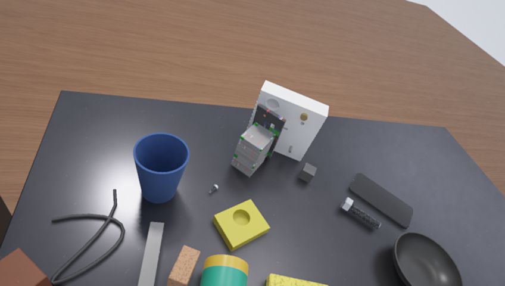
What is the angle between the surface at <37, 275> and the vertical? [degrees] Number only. 90
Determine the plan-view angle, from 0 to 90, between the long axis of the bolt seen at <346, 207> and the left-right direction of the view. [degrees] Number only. 32
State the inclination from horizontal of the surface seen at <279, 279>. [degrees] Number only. 1
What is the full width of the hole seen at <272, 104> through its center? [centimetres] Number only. 2.8
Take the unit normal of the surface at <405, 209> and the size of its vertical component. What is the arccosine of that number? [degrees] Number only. 0
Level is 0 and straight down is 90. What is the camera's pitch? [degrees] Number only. 43
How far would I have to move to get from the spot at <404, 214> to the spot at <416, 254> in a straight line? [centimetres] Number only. 8.6
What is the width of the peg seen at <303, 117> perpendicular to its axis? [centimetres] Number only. 1.4
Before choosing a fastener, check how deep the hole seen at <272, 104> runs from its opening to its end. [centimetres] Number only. 0.9
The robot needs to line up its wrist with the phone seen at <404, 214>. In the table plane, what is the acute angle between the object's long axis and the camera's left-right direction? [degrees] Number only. 35
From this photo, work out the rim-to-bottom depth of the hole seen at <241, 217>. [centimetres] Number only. 1.4
